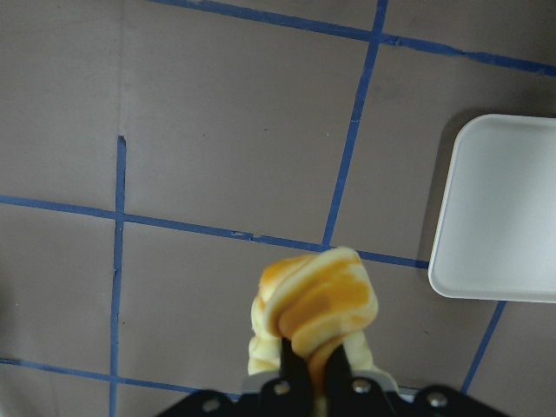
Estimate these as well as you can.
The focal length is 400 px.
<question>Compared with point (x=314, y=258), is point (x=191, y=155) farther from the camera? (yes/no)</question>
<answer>yes</answer>
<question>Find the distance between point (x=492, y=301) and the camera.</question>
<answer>507 mm</answer>
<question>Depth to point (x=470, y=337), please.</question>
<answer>526 mm</answer>
